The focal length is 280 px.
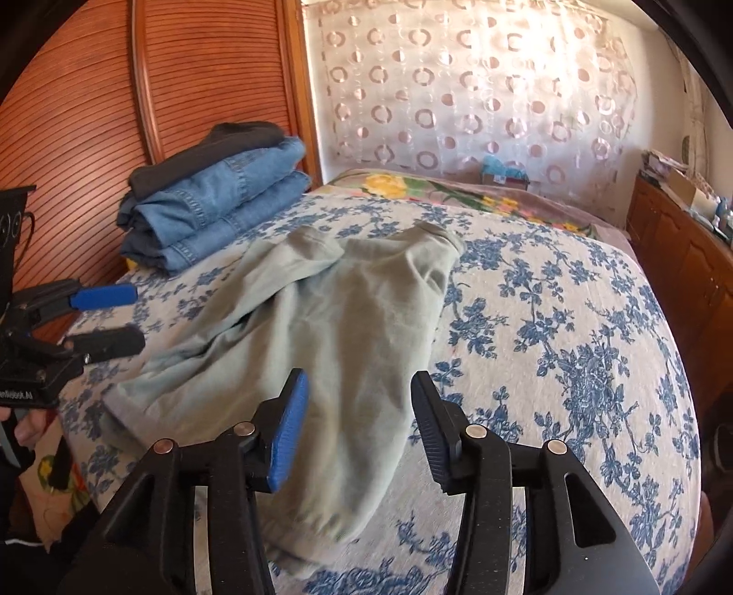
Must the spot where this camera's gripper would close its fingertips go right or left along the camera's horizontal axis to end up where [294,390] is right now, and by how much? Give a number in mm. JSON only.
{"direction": "left", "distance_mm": 25}

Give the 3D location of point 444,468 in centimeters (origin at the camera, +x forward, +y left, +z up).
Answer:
(7.0, -2.5, -4.9)

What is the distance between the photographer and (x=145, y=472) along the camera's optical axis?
0.162ft

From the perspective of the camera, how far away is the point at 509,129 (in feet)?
4.644

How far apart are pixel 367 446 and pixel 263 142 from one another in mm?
378

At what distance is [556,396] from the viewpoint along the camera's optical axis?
0.461ft

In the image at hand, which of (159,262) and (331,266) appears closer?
(331,266)

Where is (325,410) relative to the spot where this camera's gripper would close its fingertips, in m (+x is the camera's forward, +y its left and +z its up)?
(0.011, 0.019, -0.020)

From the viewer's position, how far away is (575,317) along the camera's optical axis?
0.187m

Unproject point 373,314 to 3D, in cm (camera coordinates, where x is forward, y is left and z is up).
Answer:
(17.9, -0.9, -0.7)

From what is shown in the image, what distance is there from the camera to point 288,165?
0.364 metres

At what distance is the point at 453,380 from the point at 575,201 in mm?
2062

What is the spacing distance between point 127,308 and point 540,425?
0.403 meters

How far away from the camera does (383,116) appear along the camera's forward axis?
1.736m

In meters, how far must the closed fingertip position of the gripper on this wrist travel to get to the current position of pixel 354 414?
0.023

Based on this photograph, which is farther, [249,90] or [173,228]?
[249,90]

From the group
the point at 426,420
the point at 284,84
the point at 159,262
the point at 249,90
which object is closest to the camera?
the point at 426,420

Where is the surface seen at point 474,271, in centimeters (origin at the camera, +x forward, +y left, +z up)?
(24.5, -10.6, 2.9)

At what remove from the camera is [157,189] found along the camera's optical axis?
24.5 cm

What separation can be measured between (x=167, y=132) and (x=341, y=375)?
0.934m

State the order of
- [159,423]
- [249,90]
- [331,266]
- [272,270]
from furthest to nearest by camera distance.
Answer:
1. [249,90]
2. [331,266]
3. [272,270]
4. [159,423]

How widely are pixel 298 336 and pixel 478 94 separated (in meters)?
1.992

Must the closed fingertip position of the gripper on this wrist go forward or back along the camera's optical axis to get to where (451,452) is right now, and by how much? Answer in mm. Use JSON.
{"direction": "back", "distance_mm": 58}

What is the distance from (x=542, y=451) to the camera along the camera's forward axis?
0.212 feet

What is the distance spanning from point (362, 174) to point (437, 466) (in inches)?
54.74

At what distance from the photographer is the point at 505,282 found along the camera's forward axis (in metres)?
0.229

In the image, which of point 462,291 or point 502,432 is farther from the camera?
point 462,291
